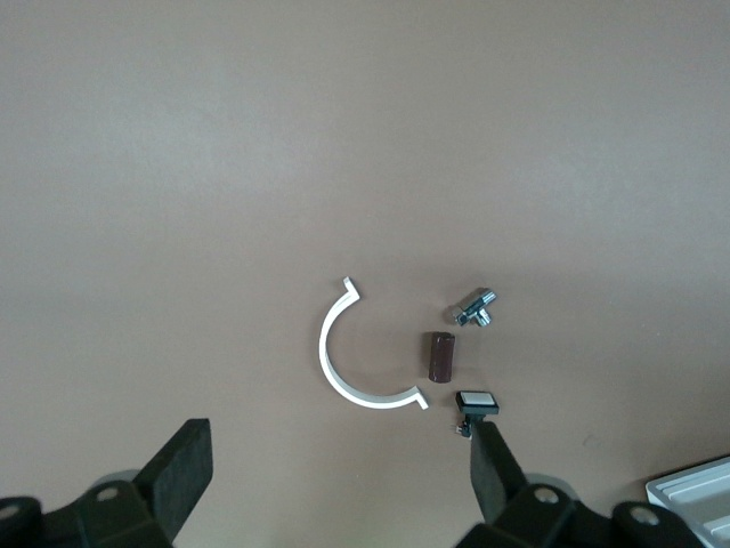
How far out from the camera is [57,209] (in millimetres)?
532

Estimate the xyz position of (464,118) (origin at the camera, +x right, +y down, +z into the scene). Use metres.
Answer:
(0.117, -0.196, 0.538)

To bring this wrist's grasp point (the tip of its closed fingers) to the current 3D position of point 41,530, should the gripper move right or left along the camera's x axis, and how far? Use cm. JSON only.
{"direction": "left", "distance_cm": 6.3}

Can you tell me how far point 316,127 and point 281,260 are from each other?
16.8cm

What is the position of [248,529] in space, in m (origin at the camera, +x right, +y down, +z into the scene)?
(-0.170, 0.353, 0.619)

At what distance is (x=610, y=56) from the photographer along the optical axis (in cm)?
53.3

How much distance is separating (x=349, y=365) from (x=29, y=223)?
17.02 inches

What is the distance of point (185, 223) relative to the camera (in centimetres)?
54.3

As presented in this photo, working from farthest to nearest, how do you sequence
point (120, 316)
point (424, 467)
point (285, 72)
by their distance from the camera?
1. point (424, 467)
2. point (120, 316)
3. point (285, 72)

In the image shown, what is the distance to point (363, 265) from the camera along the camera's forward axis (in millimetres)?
563

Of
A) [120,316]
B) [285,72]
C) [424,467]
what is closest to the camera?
[285,72]

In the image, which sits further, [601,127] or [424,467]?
[424,467]

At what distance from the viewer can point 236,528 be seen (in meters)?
0.618

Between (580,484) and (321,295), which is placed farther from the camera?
(580,484)

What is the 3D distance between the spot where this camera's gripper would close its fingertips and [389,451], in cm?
48.1

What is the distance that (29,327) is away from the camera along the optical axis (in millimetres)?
555

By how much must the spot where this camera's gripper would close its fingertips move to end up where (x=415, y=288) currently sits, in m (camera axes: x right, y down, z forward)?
(0.071, -0.050, 0.408)

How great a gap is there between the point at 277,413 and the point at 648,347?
0.514 meters

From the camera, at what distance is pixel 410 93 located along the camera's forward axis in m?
0.529

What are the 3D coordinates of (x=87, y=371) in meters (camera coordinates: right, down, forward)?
(-0.365, 0.120, 0.569)

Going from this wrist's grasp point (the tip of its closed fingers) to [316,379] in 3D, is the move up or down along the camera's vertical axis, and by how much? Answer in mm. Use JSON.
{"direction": "down", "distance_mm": 71}

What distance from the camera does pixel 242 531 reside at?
619 millimetres

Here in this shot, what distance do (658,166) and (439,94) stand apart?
29.7cm

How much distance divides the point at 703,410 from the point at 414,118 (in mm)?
576

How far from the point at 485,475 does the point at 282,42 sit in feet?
1.715

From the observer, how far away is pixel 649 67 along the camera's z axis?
0.538 meters
